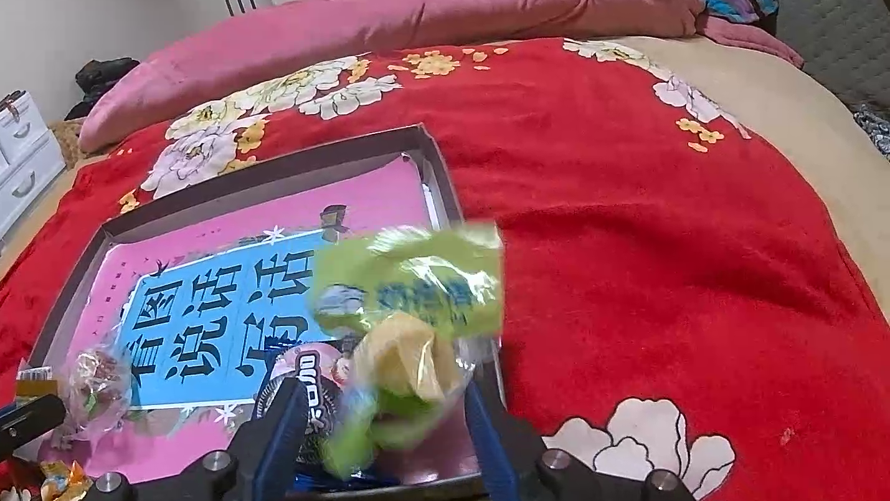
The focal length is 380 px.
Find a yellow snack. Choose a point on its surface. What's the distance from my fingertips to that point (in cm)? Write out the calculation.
Where the fingertips would meet: at (392, 392), depth: about 12.9 cm
Yellow snack: at (402, 356), depth: about 10.5 cm
Ahead = object depth - fingertip depth = 10.5 - 12.9 = -2.4 cm
Right of the fingertips: about 0.2 cm
Down from the fingertips: about -1.7 cm
Total distance = sqrt(ahead^2 + right^2 + down^2) = sqrt((-2.4)^2 + 0.2^2 + (-1.7)^2) = 2.9 cm
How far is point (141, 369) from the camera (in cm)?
19.6
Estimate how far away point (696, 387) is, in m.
0.114
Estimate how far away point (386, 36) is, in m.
0.507
